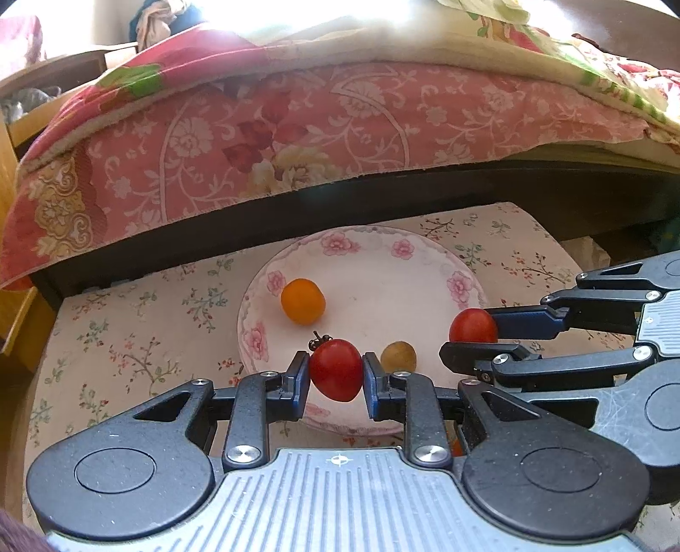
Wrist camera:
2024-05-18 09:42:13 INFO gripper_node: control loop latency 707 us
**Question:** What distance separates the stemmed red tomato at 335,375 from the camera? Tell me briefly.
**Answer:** The camera is separated from the stemmed red tomato at 335,375 by 13.8cm.

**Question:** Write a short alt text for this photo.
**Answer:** Two robotic grippers hold small tomatoes over a floral plate beside a bed.

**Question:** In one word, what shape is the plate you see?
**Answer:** Round

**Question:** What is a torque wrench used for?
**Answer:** A torque wrench is used to tighten a bolt or nut to a specific torque.

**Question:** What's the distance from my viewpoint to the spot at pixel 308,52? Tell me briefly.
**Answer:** The spot at pixel 308,52 lies at roughly 22.0cm from the camera.

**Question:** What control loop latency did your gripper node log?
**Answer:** The gripper node logged a control loop latency of 707 us.

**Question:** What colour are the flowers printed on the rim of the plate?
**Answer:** Pink

